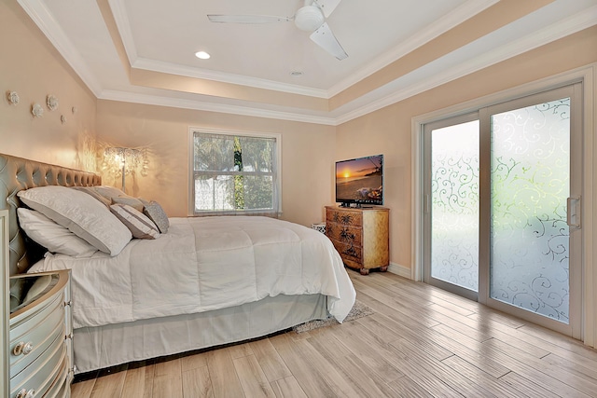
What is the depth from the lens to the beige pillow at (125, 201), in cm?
241.0
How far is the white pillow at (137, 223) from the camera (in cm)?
192.0
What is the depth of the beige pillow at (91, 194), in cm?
211.3
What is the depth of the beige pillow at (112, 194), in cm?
255.6
